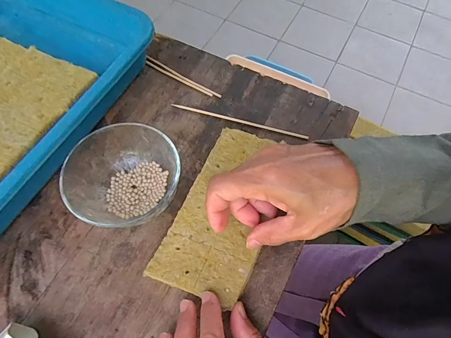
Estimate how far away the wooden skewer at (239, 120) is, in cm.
30.5
